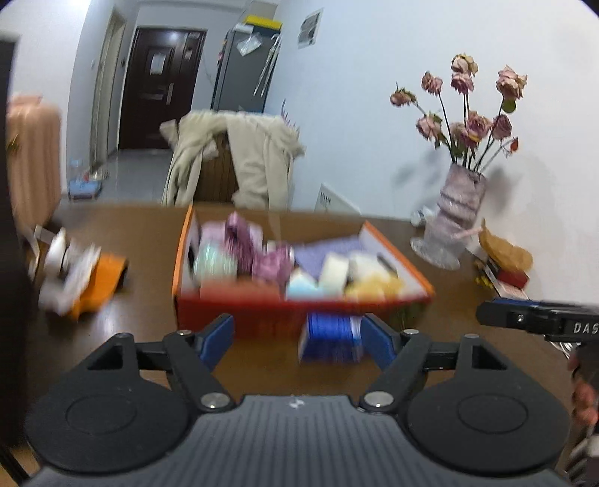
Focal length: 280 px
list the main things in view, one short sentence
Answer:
A gripper with blue tips, an open box of soft-looking items, a blue block, a vase of dried flowers, a chair with a cream garment and a dark door.
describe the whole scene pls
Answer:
An open two-finger gripper with blue tips faces a brown table with an open red-orange box full of soft-looking, mostly pastel items and a blue block in front of it. A vase of dried pinkish flowers stands on the right, and part of another dark gripper comes in from the right edge. Behind the table are a chair with a cream garment over it and a dark brown door.
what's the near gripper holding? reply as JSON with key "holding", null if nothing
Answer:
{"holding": null}
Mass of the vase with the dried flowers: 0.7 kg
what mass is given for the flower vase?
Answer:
The flower vase's mass is given as 0.7 kg.
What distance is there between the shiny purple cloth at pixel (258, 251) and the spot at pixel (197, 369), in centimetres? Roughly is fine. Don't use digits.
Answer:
thirty-six centimetres
